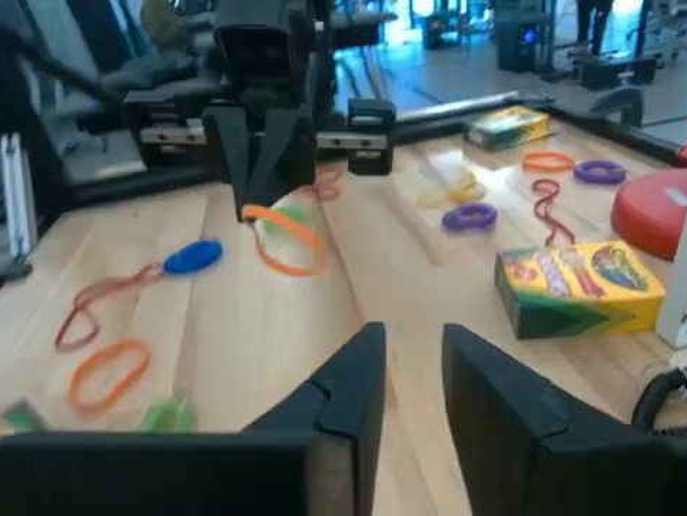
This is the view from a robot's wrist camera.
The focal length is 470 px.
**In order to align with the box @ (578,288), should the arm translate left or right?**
right

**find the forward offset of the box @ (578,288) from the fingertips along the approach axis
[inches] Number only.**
7.2

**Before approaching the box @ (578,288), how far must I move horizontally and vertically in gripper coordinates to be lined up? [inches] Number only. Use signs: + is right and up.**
[4.8, -2.7]

